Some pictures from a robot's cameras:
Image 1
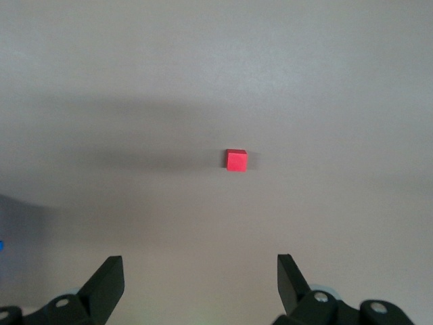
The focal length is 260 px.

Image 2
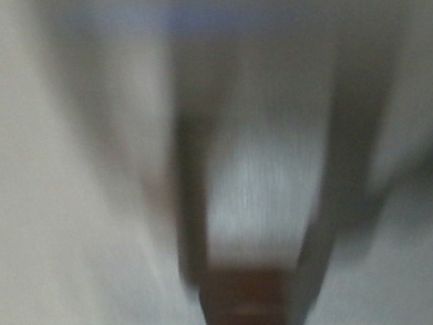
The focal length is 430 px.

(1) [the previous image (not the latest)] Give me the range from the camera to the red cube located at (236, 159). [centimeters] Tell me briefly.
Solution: Estimated at 48.6 cm.
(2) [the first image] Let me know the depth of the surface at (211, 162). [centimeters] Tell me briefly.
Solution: Estimated at 52.2 cm.
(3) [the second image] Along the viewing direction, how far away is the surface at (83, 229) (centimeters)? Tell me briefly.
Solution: It's roughly 15.7 cm from the lens.
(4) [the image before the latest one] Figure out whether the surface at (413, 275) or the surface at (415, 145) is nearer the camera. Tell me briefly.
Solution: The surface at (415, 145), I think.
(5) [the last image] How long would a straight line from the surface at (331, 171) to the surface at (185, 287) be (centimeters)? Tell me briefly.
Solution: roughly 7.5 cm
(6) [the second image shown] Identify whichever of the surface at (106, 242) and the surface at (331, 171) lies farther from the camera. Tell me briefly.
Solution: The surface at (106, 242) is further.
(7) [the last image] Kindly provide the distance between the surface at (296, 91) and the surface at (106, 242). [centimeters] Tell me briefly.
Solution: Roughly 8.9 cm.
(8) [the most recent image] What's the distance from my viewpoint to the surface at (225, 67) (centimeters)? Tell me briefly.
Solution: Around 11.7 cm.
